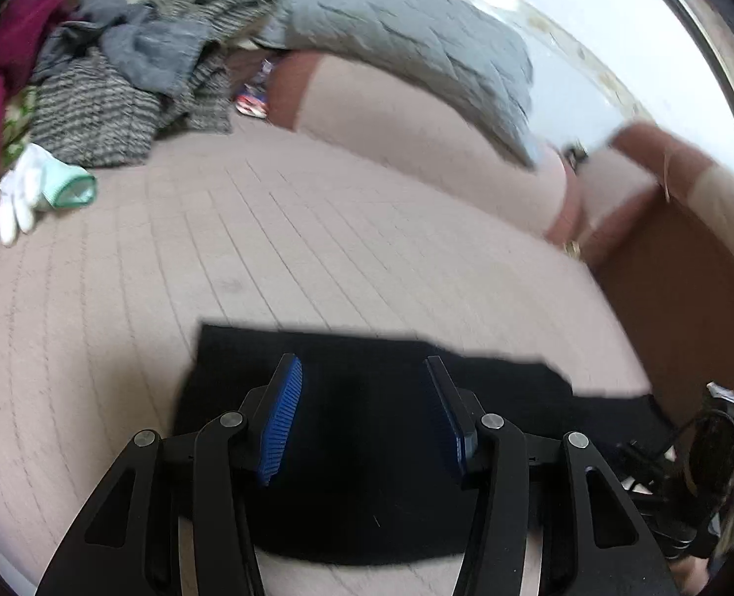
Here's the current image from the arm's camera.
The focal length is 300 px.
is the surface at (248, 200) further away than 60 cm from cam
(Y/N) N
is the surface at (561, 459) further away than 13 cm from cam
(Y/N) N
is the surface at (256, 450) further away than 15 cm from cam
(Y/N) N
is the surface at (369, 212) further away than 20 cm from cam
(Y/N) Y
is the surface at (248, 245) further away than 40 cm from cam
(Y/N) N
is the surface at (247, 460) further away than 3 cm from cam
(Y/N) Y
